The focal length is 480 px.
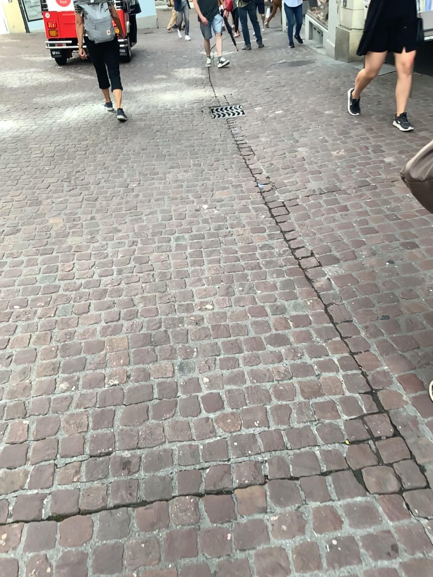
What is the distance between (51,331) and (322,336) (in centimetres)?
128

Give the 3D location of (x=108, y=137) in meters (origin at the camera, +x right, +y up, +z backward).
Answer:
(-1.10, 1.49, -4.91)

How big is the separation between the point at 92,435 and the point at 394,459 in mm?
1072

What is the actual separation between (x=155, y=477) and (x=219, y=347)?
69 centimetres

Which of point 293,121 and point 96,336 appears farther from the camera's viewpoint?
point 293,121

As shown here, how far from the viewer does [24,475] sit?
1.63 metres

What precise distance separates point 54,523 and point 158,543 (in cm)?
34

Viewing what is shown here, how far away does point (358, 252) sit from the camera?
2.70 metres

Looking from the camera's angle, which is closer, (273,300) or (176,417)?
(176,417)

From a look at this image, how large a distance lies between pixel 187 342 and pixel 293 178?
1.98m

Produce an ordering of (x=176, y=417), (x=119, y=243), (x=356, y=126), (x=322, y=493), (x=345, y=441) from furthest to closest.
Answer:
(x=356, y=126), (x=119, y=243), (x=176, y=417), (x=345, y=441), (x=322, y=493)

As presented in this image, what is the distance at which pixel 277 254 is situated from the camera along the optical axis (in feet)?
9.16

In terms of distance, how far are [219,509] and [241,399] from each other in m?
0.47

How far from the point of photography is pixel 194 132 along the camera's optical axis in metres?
4.92

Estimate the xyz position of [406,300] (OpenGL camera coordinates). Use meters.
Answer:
(0.91, -0.08, -2.29)

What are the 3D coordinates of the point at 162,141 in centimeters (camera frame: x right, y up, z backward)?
(-52, 138, -472)

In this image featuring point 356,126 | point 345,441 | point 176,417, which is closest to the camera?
point 345,441

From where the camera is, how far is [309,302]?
2.39 m

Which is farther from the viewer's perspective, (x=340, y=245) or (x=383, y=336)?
(x=340, y=245)

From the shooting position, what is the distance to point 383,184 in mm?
3381

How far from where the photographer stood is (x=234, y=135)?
477 cm

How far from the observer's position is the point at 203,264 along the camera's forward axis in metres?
2.75

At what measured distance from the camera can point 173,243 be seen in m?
2.97
